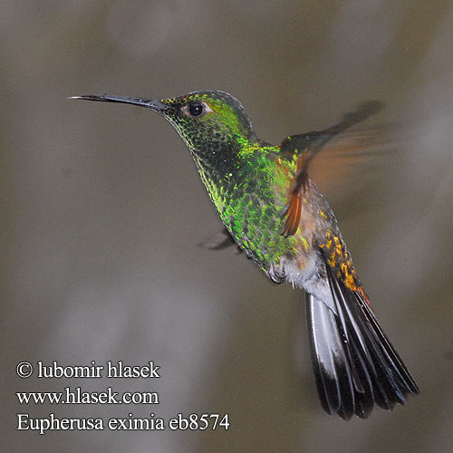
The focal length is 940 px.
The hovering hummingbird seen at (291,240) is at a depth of 18.8 cm.
